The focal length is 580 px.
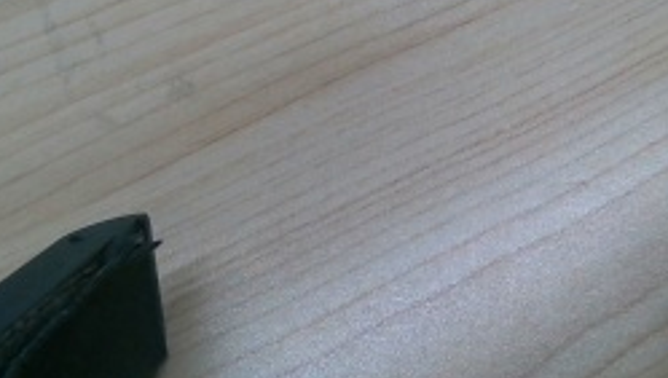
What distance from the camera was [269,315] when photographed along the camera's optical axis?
99 millimetres

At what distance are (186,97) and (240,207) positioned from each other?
0.093ft

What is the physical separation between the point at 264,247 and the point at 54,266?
0.133 ft

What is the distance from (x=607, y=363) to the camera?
9.0 centimetres

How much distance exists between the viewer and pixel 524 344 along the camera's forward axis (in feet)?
0.305

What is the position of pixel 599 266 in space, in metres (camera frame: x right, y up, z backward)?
(0.046, -0.014, -0.098)

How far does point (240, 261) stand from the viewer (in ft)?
0.343

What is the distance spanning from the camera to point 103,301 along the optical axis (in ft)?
0.236

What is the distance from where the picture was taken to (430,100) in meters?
0.117

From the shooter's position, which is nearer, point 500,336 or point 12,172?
point 500,336

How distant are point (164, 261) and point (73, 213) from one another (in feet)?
0.069

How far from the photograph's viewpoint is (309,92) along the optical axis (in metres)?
0.120

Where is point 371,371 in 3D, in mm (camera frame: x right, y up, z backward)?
(6, -30, -93)

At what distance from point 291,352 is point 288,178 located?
0.107 ft

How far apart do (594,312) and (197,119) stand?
0.083m

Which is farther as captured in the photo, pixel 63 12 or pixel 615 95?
pixel 63 12

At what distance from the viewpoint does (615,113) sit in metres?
0.112

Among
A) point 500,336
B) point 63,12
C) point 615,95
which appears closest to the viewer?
point 500,336

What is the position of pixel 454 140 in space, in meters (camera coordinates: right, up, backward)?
(0.024, 0.009, -0.112)

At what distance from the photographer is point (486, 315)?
9.6 centimetres

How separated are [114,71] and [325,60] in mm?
45

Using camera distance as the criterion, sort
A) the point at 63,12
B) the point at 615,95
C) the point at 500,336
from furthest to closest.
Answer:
the point at 63,12 → the point at 615,95 → the point at 500,336
